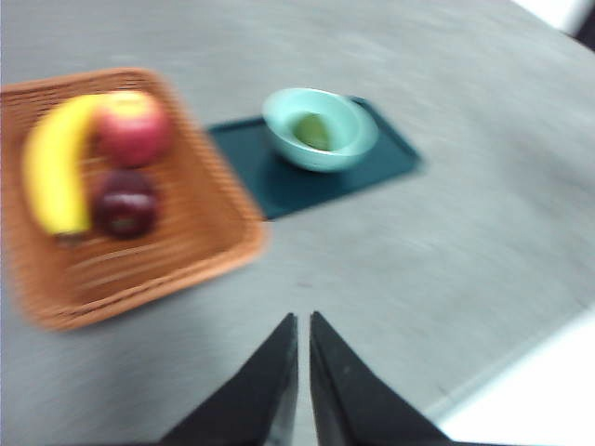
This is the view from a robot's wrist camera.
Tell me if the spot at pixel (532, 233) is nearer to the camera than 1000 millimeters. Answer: Yep.
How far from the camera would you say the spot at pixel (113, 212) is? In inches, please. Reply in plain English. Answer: The range from the camera to the spot at pixel (113, 212) is 14.6 inches.
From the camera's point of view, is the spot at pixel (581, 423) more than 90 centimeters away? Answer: Nope.
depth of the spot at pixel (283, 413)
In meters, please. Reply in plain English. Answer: From the lens, the spot at pixel (283, 413) is about 0.091 meters away.
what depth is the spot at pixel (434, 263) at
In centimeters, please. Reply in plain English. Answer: Looking through the camera, the spot at pixel (434, 263) is about 47.0 centimeters away.
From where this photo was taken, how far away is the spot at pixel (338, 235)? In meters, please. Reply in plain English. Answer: The camera is separated from the spot at pixel (338, 235) by 0.471 meters.
